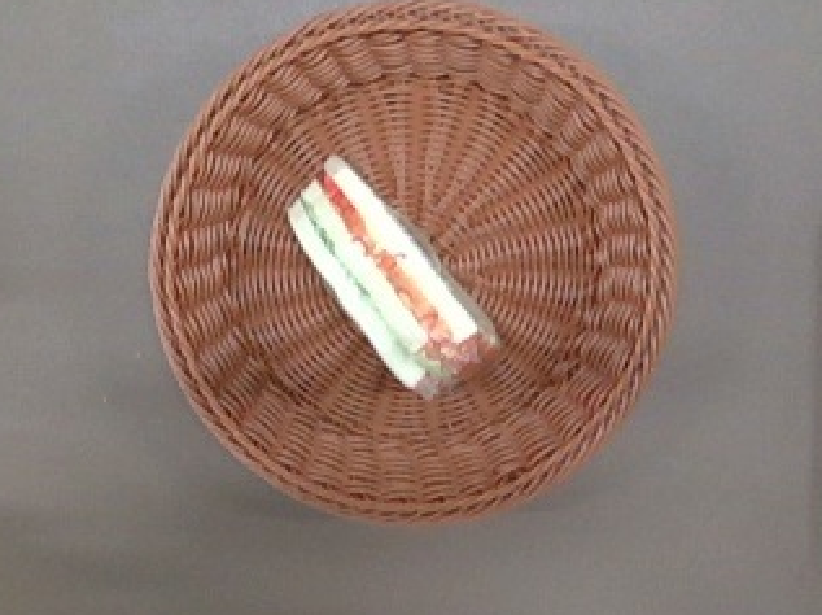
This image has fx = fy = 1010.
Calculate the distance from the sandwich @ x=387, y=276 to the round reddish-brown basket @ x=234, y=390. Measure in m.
0.135 metres

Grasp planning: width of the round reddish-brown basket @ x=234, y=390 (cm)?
29.2 centimetres

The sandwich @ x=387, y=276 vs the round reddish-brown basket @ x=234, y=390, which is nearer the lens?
the sandwich

